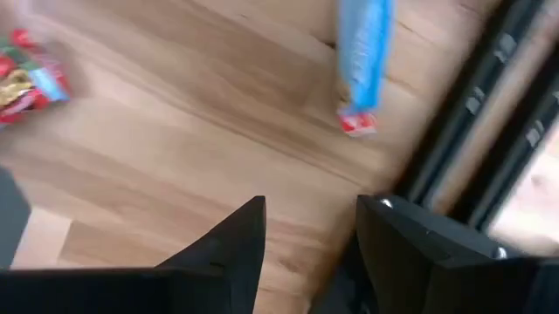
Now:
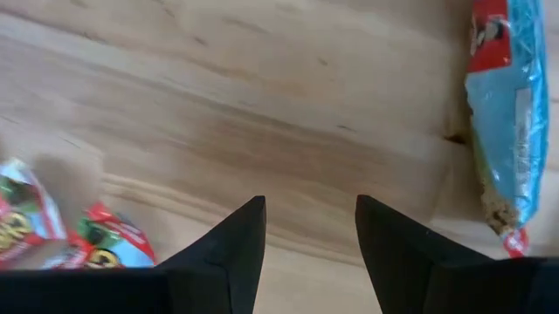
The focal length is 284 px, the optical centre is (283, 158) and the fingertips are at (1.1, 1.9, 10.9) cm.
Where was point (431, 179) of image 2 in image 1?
[308, 73]
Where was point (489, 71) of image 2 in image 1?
out of view
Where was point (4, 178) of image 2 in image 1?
out of view
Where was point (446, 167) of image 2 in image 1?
[321, 66]
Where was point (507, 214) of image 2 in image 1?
[348, 95]
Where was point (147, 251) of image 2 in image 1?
[64, 83]
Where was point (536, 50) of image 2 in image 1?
out of view
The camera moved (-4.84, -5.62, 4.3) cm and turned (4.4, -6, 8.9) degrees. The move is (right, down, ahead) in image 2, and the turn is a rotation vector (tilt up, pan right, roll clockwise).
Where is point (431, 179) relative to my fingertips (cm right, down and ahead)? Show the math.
In image 1: (308, 73)
Lens distortion: small
Corrected for the turn = (308, 73) rotated by (-4.4, 6, -8.9) degrees = (326, 90)
Shift in x = 326 − 431 = -105 px
Pixels from centre = 326 − 283 = 43 px
Depth = (focal length × move right − pixels from centre × move ahead) / shift = (284 × (-4.84) − 43 × 4.3) / (-105) = (-1374.56 − 184.9) / (-105) = -1559.46 / (-105) = 14.9 cm
Right of the camera = (x − centre x) × depth / focal length = (431 − 283) × 14.9 / 284 = 7.8 cm
Down from the camera = (y − centre y) × depth / focal length = (179 − 158) × 14.9 / 284 = 1.1 cm
From the fingertips = (right, down, depth) − fingertips = (7.8, 1.1, 14.9) − (1.1, 1.9, 10.9) = (6.7, -0.8, 4.0) cm
Would the fingertips close on that exact spot? no
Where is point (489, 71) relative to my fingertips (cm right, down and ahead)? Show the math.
In image 1: out of view, so can't triangulate
Depth by eye ≈ 12.2 cm
Right of the camera ≈ 9.0 cm
Down from the camera ≈ -3.8 cm
From the fingertips = (right, down, depth) − fingertips = (9.0, -3.8, 12.2) − (1.1, 1.9, 10.9) = (7.9, -5.7, 1.3) cm
Would the fingertips close on that exact spot? no
